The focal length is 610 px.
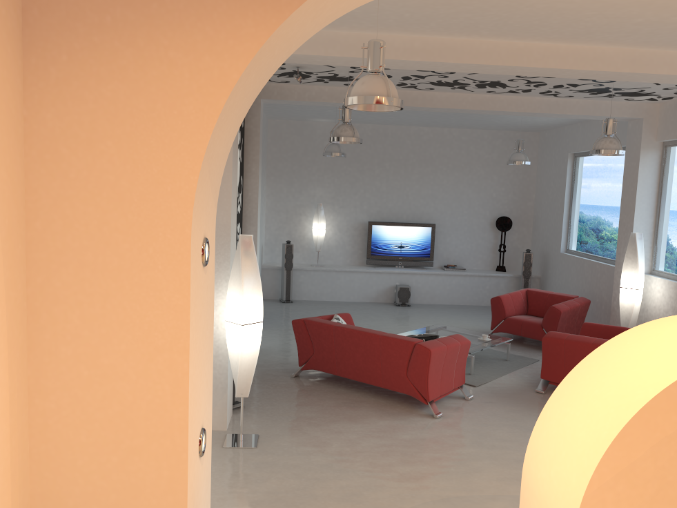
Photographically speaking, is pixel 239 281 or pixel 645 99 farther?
pixel 645 99

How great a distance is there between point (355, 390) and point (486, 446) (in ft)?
5.83

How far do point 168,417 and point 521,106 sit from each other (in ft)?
23.7

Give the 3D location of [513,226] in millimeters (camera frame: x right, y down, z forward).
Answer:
(3608, -563, 12615)

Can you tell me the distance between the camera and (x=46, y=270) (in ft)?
6.22

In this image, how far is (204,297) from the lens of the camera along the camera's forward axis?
7.22 ft

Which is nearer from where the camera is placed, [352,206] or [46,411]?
[46,411]

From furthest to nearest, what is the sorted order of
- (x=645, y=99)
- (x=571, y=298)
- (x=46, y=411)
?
(x=571, y=298), (x=645, y=99), (x=46, y=411)

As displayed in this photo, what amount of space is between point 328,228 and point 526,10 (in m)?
8.35

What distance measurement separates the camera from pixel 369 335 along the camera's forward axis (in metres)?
6.27

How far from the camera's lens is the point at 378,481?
4629mm

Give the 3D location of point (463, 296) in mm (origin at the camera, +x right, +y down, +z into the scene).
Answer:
(2478, 842, 12111)

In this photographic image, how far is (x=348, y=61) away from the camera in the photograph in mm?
5374

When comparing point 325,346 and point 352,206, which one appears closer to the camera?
point 325,346

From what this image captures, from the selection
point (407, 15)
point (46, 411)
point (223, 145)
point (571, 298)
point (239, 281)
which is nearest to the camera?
point (46, 411)

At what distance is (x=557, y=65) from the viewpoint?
5.27 metres

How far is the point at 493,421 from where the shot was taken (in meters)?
5.95

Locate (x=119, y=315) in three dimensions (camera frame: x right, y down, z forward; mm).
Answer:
(-685, 191, 1922)

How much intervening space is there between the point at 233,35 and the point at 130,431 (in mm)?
1278

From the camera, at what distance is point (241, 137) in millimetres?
7660

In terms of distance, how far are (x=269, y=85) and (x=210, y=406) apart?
20.1 feet

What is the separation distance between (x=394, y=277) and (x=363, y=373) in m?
5.67

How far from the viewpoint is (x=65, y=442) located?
1.96m
